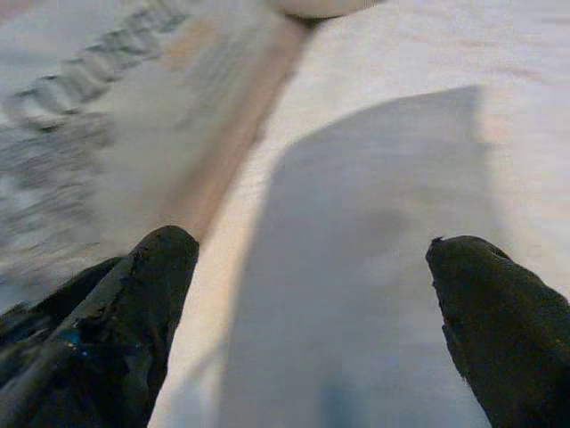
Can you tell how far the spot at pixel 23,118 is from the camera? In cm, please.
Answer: 45.7 centimetres
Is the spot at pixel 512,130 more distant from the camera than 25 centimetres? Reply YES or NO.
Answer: YES
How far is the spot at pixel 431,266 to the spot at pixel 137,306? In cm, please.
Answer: 8.0 centimetres
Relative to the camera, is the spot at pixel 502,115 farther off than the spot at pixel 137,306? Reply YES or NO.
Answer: YES
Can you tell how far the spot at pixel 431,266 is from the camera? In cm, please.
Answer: 10.5 centimetres
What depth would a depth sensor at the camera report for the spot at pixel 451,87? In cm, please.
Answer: 55.8 centimetres
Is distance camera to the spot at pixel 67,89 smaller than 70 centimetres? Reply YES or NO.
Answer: YES
